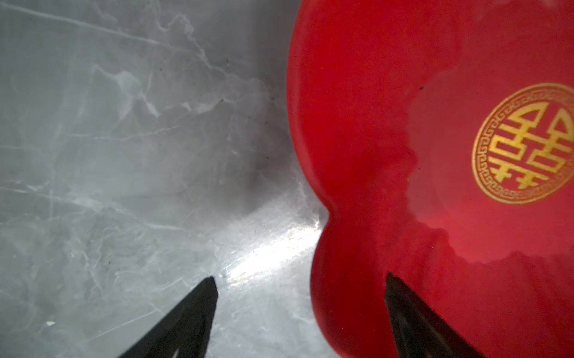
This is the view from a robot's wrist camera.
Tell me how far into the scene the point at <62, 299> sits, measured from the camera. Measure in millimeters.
139 mm.
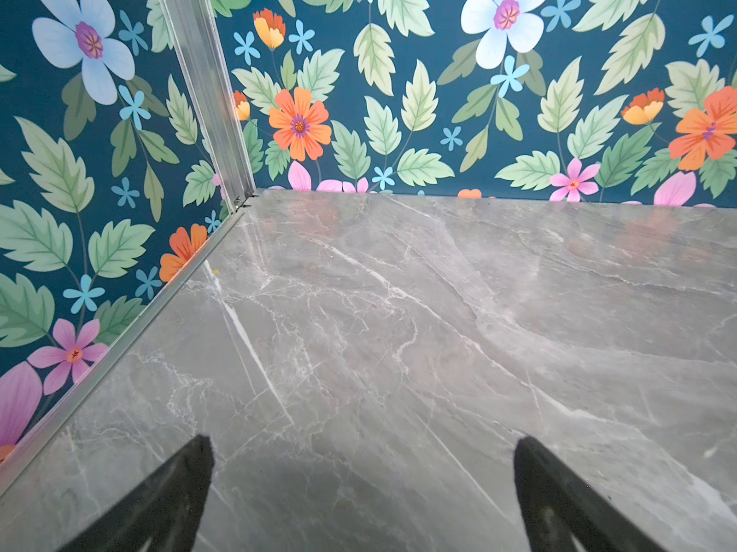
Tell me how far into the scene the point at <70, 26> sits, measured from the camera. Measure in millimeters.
259 mm.
